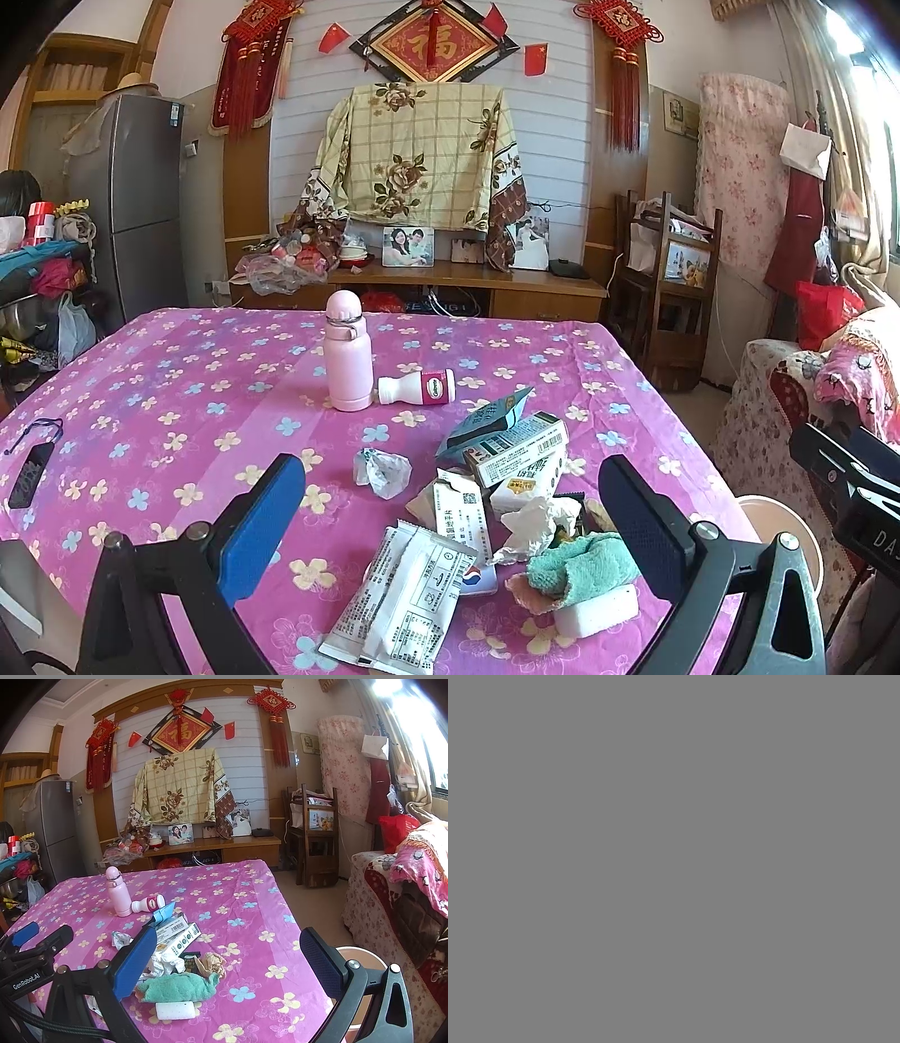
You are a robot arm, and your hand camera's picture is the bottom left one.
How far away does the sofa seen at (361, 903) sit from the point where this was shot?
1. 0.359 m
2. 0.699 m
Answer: 2
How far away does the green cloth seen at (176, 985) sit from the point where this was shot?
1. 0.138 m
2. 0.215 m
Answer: 2
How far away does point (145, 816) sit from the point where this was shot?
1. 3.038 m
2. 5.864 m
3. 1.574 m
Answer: 3
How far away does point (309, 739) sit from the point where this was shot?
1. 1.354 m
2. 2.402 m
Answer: 1
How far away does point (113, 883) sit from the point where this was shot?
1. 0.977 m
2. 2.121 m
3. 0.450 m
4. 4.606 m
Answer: 3
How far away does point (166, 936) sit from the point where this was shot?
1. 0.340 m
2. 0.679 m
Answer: 1
